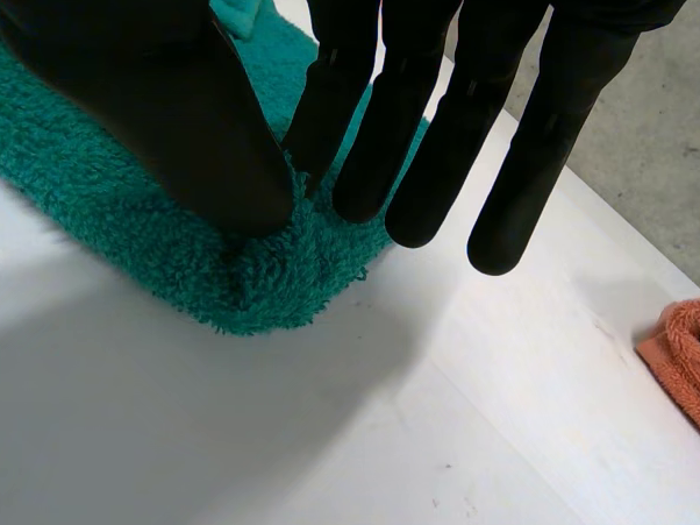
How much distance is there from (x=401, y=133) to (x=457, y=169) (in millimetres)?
20

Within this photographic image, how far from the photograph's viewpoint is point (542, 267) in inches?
11.49

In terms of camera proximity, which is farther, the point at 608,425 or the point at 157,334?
the point at 608,425

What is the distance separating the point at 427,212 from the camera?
129 mm

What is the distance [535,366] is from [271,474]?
5.55 inches

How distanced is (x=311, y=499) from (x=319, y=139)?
0.10 m

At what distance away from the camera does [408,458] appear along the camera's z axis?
0.14 m

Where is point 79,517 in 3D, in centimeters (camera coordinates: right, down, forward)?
(-5.3, 5.0, 9.0)

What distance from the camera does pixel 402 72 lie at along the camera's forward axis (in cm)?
13.0

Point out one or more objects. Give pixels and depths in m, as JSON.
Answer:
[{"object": "green towel", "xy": [136, 252], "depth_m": 0.125}, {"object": "orange towel", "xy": [694, 355], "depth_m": 0.261}]

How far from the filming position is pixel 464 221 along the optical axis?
27.1cm

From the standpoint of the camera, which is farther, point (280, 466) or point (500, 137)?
point (500, 137)

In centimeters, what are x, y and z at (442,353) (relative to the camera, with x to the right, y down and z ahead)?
(3.6, 3.5, 17.8)

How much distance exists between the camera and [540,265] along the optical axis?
0.29m

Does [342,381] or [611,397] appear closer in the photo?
[342,381]

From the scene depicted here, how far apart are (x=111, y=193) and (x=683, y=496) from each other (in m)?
0.27

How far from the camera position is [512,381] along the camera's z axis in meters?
0.19

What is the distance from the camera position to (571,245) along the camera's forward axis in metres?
0.36
